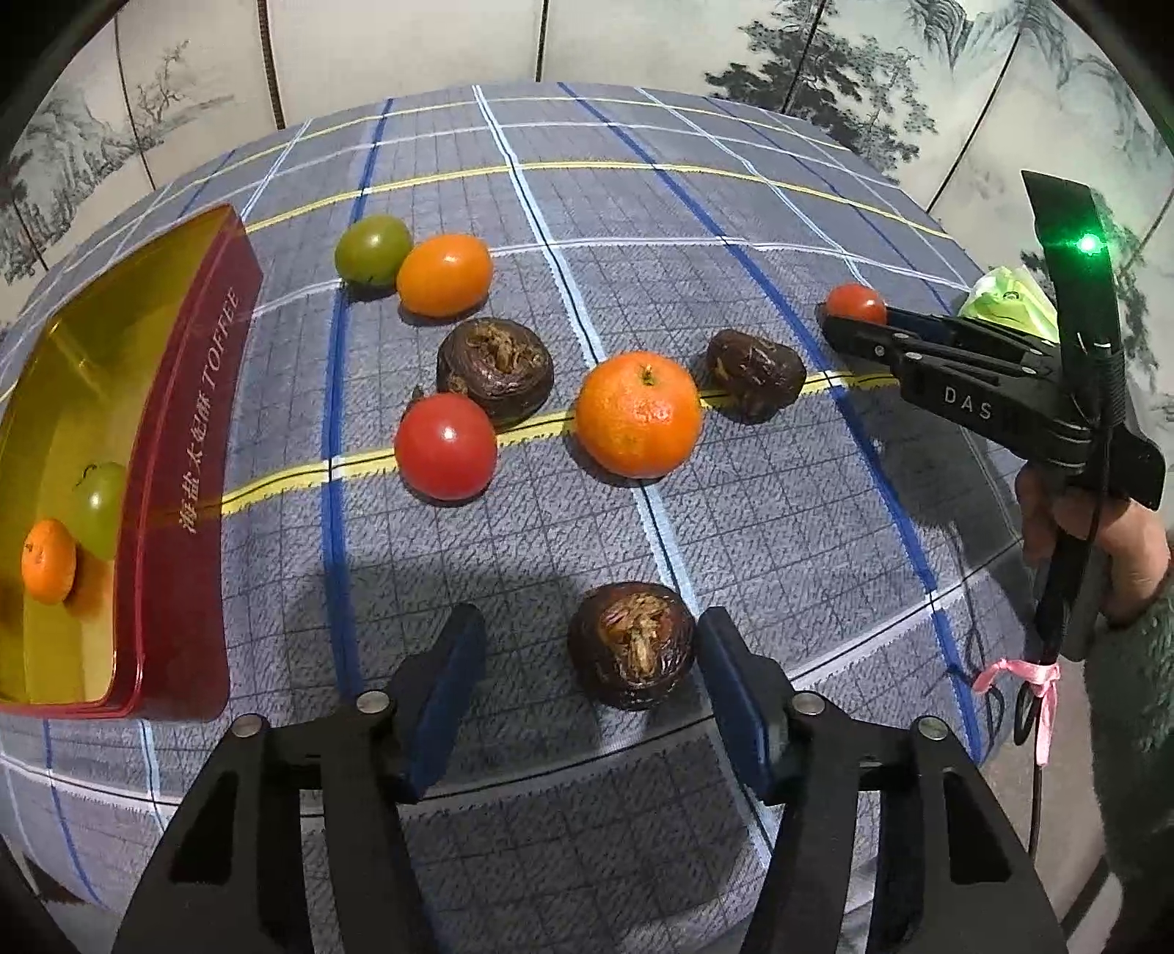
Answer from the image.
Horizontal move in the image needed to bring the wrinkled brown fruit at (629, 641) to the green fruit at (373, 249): left.
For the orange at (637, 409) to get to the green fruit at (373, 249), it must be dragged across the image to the left.
